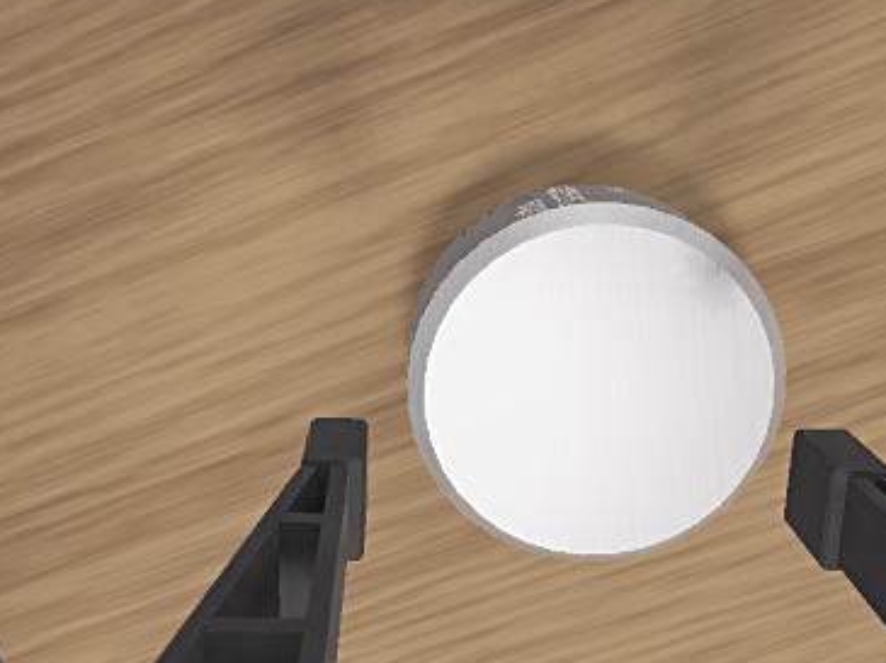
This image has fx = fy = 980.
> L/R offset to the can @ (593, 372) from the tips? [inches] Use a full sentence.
Measured left/right from the fingertips, the can @ (593, 372) sits 0.5 in to the right.
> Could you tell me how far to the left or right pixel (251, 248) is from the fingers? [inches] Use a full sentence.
The off-center distance of pixel (251, 248) from the gripper centerline is 2.6 in to the left.
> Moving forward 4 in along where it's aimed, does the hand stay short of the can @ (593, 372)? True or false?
false
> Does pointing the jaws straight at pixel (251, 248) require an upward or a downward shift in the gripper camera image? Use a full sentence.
Pointing the TCP at pixel (251, 248) means moving it in the image up.
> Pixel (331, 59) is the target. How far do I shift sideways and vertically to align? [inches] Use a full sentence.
Relative to where the gripper currently aims, pixel (331, 59) lies 1.8 in to the left and 2.4 in up.
